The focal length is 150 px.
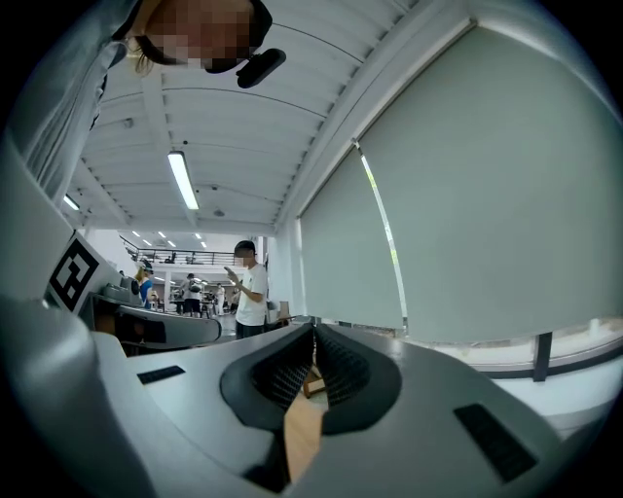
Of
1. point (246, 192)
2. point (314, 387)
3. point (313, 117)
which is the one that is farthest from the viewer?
point (246, 192)

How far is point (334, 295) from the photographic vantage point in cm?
174.2

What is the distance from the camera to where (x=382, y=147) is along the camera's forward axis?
1149 mm

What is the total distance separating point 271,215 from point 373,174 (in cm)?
269.0

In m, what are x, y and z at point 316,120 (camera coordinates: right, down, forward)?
(0.036, -1.621, 1.461)

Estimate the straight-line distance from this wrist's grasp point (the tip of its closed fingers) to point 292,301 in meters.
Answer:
2.543

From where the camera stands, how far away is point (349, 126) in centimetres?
132.3

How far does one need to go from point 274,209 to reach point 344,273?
2.367m

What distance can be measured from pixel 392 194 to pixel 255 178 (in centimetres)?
217.1

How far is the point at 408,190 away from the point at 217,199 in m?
3.160

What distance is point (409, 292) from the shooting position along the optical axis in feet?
3.026

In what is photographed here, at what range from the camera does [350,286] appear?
4.878ft

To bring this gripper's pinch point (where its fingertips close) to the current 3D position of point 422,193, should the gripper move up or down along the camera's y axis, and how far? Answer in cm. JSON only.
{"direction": "up", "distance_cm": 45.9}

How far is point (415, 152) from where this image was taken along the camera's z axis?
86.4 centimetres

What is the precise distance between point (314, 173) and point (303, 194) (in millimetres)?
470

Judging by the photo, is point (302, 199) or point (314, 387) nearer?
point (314, 387)

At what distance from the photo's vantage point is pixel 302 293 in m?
2.533

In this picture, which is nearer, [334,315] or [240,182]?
[334,315]

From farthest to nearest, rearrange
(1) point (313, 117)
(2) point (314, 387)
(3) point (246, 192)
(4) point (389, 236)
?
(3) point (246, 192)
(1) point (313, 117)
(2) point (314, 387)
(4) point (389, 236)

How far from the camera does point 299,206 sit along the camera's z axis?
2.659 meters

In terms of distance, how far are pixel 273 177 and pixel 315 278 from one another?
1829mm

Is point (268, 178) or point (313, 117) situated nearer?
point (313, 117)

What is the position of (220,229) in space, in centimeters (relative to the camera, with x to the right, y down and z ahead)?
(-230.5, -54.2, 325.1)

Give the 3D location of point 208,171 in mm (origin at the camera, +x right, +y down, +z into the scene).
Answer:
(-1687, -1276, 1893)

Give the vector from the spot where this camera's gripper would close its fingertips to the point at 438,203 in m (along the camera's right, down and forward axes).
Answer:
(0.810, -0.358, 0.649)

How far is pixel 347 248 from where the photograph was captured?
159.0 cm

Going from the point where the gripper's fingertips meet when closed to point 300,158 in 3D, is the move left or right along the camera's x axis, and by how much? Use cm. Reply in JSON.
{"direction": "left", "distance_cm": 19.9}
